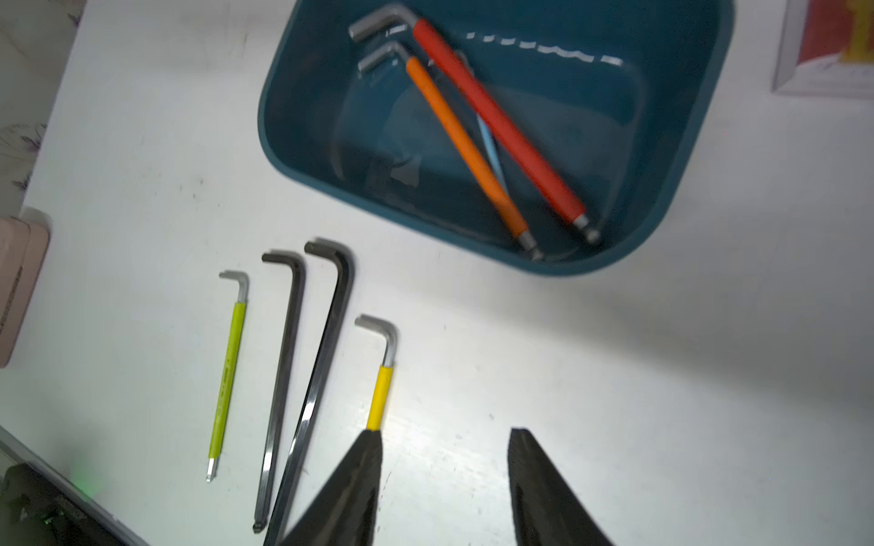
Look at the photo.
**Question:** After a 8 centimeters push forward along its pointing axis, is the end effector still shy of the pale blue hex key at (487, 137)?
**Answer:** yes

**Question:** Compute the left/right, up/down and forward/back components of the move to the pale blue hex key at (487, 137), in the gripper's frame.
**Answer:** It's 3.5 centimeters to the right, 7.0 centimeters up and 17.7 centimeters forward in the gripper's frame.

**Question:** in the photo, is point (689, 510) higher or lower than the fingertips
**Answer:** In the photo, point (689, 510) appears lower than the fingertips.

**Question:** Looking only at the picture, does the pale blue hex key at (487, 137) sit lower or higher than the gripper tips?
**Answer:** The pale blue hex key at (487, 137) is higher in the picture.

